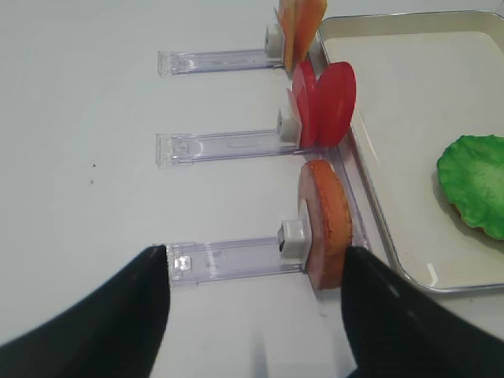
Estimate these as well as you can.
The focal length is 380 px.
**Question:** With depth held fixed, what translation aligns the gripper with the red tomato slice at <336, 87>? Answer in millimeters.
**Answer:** 75 millimetres to the right, 15 millimetres up

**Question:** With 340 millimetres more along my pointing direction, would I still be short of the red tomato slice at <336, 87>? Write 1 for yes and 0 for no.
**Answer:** 0

